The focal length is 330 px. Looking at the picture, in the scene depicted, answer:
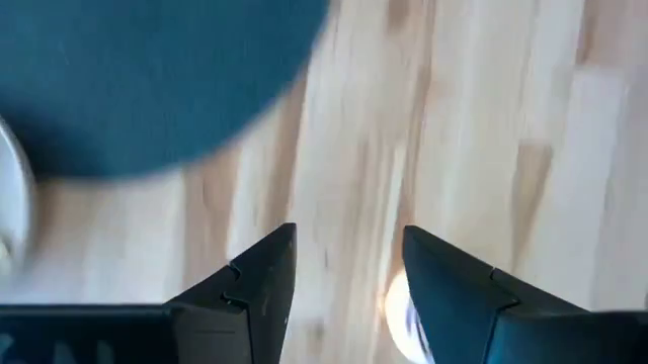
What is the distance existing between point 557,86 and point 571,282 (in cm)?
16.9

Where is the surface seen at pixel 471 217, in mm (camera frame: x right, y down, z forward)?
(121, 27, 273)

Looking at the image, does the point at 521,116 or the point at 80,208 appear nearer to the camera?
the point at 80,208

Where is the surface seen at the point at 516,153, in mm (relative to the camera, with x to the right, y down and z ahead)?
(162, -27, 277)

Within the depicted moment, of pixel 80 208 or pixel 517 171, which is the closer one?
pixel 80 208

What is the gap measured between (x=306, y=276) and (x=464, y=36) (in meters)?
0.240

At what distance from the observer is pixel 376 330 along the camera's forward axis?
0.267 metres

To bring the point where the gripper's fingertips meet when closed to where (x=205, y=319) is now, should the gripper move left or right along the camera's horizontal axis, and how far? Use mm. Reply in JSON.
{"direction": "left", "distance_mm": 27}

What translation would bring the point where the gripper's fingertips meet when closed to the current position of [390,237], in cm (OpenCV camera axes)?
(4.2, 2.3, 15.9)

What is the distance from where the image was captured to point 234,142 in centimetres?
26.3

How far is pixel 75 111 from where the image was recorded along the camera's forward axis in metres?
0.256

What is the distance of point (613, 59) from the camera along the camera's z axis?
283 mm

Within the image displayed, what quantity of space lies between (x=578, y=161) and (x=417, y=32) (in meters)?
0.177

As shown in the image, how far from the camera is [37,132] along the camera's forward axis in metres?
0.254

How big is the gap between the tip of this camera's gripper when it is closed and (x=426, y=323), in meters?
0.033

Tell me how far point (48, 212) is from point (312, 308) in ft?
0.724

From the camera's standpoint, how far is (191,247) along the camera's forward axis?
0.850 ft

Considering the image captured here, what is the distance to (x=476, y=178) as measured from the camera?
27.4 cm

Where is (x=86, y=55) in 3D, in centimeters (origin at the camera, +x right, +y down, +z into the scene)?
(-19.0, -10.3, 25.7)

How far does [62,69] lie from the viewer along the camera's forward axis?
256 mm

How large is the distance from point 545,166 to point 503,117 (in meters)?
0.055

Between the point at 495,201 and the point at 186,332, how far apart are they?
0.284m

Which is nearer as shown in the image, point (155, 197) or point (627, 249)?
point (155, 197)

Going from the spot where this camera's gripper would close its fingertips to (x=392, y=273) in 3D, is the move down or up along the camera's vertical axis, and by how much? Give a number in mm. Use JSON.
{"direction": "down", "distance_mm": 53}

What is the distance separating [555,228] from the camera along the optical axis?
0.911 ft
